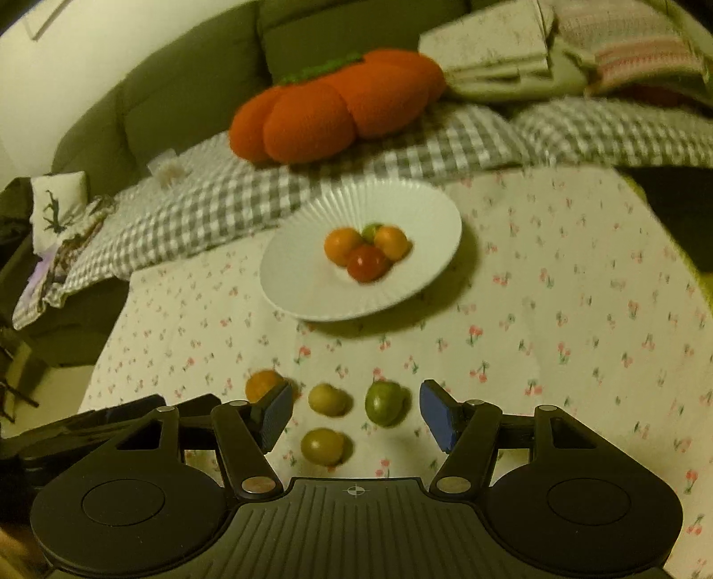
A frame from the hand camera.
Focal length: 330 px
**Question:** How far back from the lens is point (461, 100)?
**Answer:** around 19.3 in

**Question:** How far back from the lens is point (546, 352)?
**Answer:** around 9.0 in

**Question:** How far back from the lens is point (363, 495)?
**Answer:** around 2.2 in

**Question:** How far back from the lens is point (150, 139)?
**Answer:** around 33.6 in

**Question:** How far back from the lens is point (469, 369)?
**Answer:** around 9.6 in

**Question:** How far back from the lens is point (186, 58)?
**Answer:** around 28.1 in

